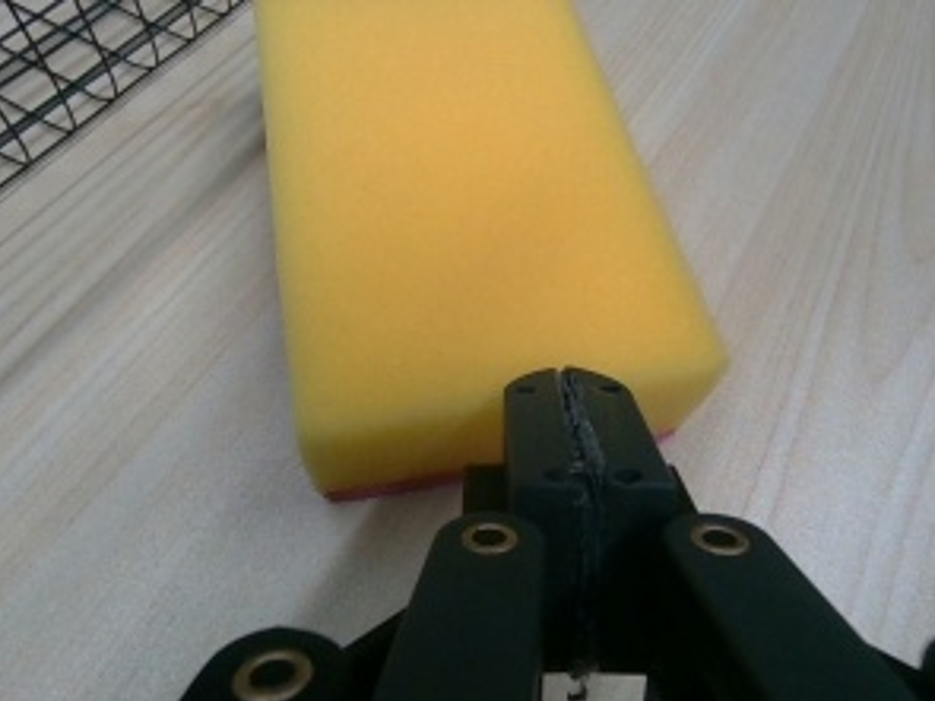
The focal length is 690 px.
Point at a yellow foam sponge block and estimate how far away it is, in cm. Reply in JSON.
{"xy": [480, 261], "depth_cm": 12.0}
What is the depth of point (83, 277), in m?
0.14
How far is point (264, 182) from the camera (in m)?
0.16
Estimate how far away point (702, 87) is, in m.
0.19
